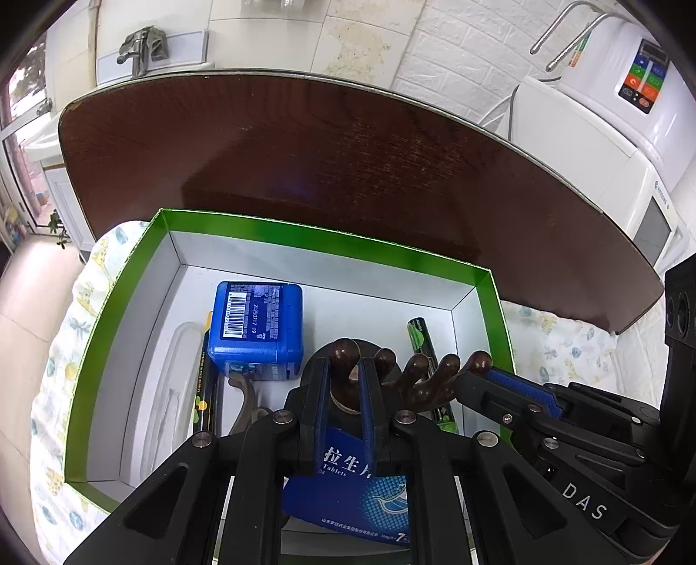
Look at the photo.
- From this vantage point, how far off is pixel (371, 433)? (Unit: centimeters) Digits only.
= 7.3
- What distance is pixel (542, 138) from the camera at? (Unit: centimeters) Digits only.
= 34.2
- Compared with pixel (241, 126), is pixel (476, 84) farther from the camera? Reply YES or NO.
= YES
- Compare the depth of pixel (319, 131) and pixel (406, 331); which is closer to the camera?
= pixel (319, 131)
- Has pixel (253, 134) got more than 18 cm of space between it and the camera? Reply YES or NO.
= NO
